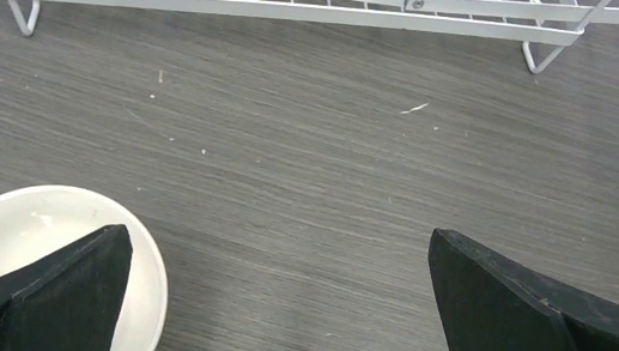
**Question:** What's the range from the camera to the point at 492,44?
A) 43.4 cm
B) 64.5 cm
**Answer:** A

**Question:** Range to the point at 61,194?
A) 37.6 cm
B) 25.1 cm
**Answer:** B

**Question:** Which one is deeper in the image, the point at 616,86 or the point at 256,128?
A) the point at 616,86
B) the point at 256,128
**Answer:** A

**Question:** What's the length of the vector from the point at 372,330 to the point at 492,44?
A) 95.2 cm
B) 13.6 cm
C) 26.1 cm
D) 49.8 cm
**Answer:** C

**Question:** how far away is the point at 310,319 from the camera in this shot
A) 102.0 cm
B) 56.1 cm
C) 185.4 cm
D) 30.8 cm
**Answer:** D

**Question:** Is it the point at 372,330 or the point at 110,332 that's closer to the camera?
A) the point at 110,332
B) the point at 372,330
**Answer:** A

